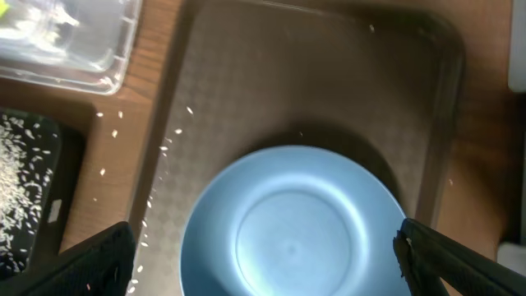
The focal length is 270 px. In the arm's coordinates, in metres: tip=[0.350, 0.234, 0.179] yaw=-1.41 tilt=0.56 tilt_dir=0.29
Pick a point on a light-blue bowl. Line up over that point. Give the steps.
Light-blue bowl: pixel (297, 218)
Spot straight below the gripper: (276, 202)
Gap right in the picture ≈ 0.022 m
Gap up in the picture ≈ -0.016 m
Picture right, in the arm's axes = (cos(yaw), sin(yaw)) = (cos(-1.41), sin(-1.41)) = (0.160, -0.987)
Picture up, in the arm's axes = (-sin(yaw), cos(yaw)) = (0.987, 0.160)
Move = gap right × picture right + gap up × picture up = 0.022 × (0.160, -0.987) + (-0.016) × (0.987, 0.160) = (-0.012, -0.024) m
New position = tip + move = (0.350, 0.234) + (-0.012, -0.024) = (0.338, 0.210) m
Distance to move = √((-0.012)² + (-0.024)²) = 0.027 m
Already lined up (within 0.02 m)? 0.027 ≥ 0.02, so no
